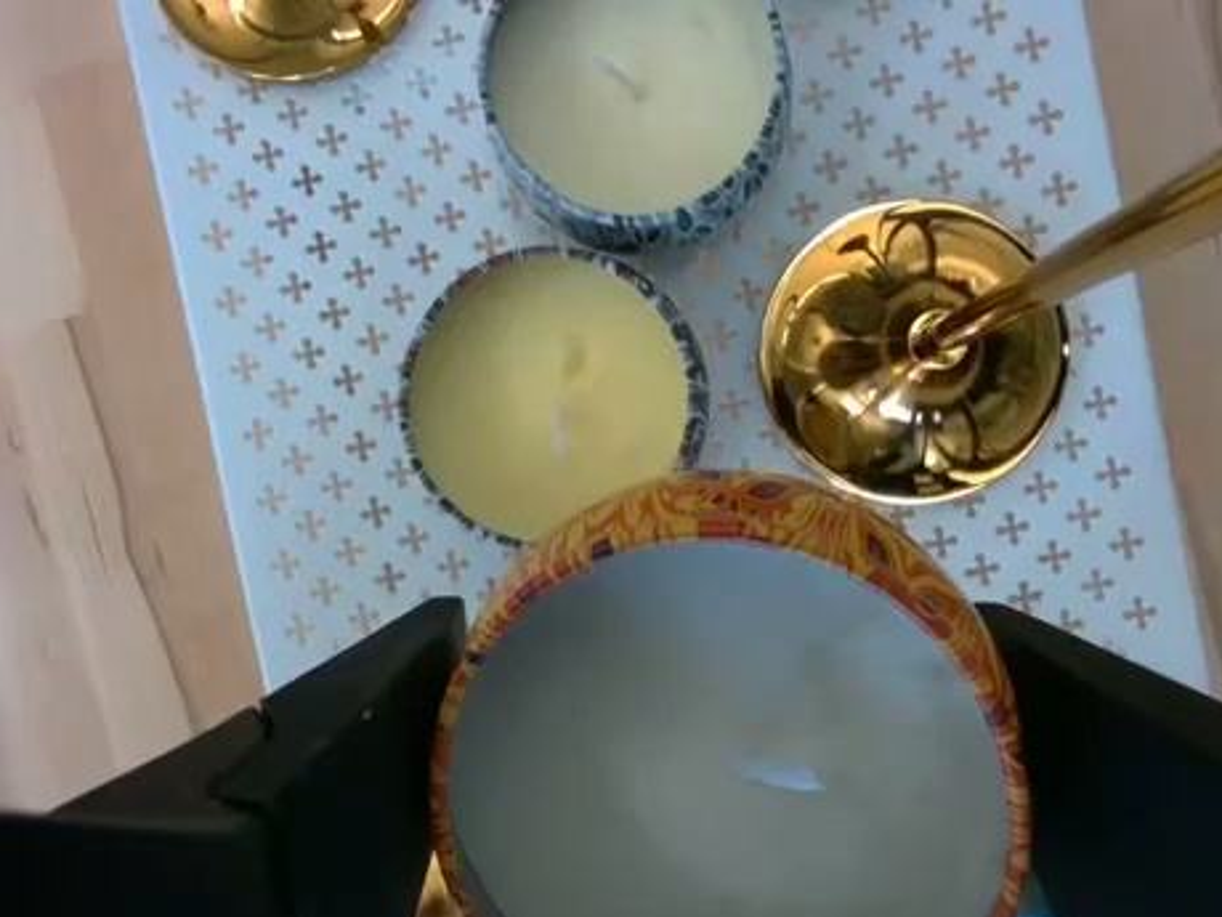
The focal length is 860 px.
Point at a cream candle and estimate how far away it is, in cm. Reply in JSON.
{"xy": [556, 373], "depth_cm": 17.0}
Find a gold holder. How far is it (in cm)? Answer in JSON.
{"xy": [290, 41], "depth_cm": 19.6}
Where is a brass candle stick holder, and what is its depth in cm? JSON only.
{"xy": [915, 354], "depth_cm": 17.7}
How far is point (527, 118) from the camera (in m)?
0.17
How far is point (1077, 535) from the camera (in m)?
0.19
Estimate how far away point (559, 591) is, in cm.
8.6
